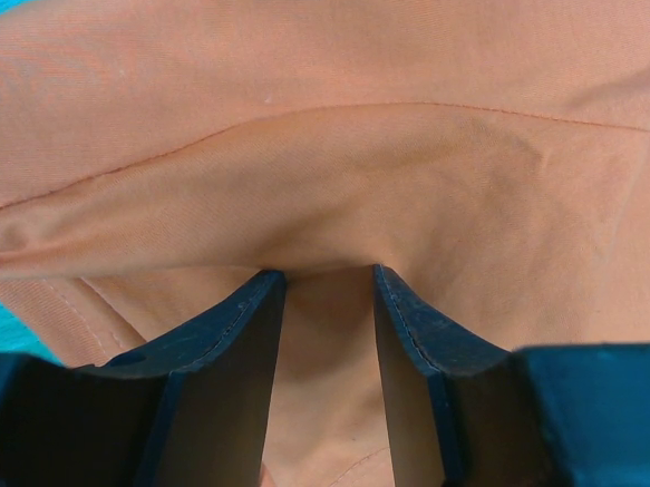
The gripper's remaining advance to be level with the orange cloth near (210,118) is 2.0 cm.
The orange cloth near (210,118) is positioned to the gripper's left.
